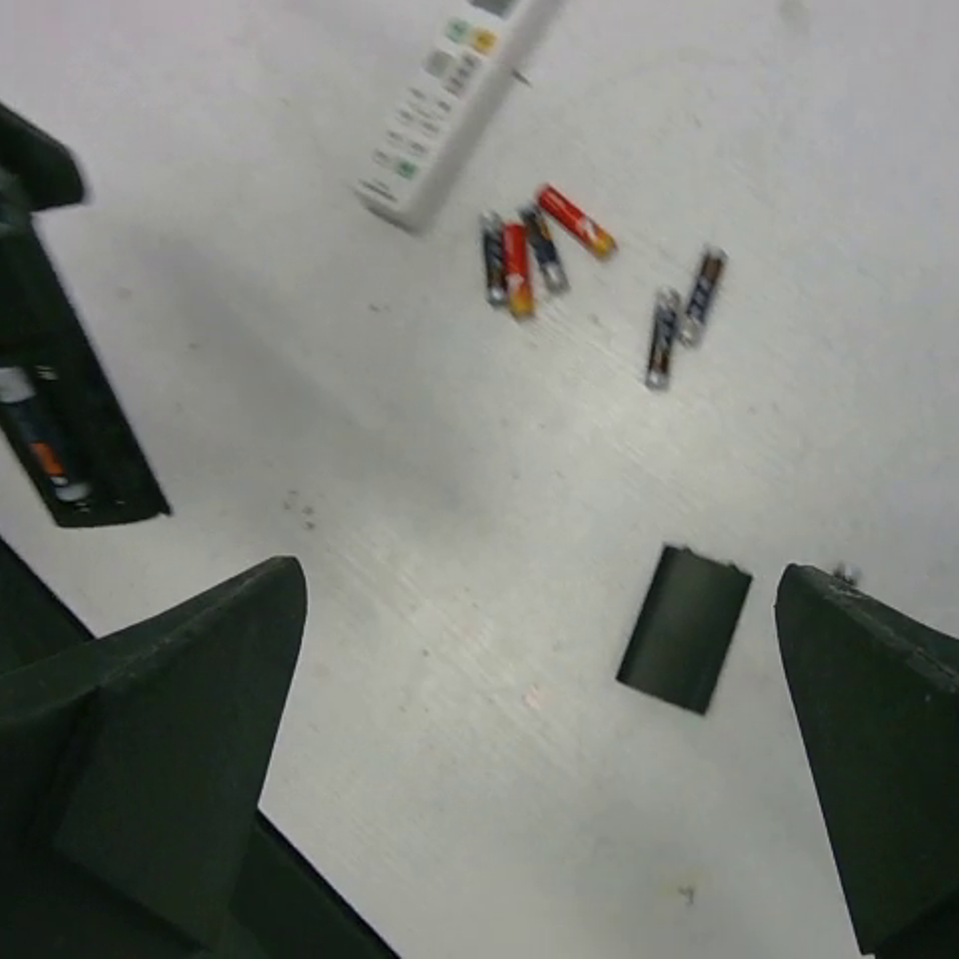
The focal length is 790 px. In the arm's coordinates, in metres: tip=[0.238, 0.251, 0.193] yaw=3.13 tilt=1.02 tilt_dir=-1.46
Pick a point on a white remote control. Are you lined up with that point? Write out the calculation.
White remote control: pixel (444, 108)
Going straight down, the gripper lands at: (637, 581)
Offset right in the image ≈ -0.084 m
Offset up in the image ≈ 0.216 m
Image right, in the arm's axes = (cos(yaw), sin(yaw)) = (cos(3.13), sin(3.13)) = (-1.000, 0.012)
Image up, in the arm's axes = (-sin(yaw), cos(yaw)) = (-0.012, -1.000)
Move = offset right · image right + offset up · image up = -0.084 · (-1.000, 0.012) + 0.216 · (-0.012, -1.000) = (0.081, -0.217) m
New position = tip + move = (0.238, 0.251) + (0.081, -0.217) = (0.319, 0.034) m
Distance to move = √(0.081² + (-0.217)²) = 0.232 m
Lined up (within 0.02 m)? 0.232 ≥ 0.02, so no
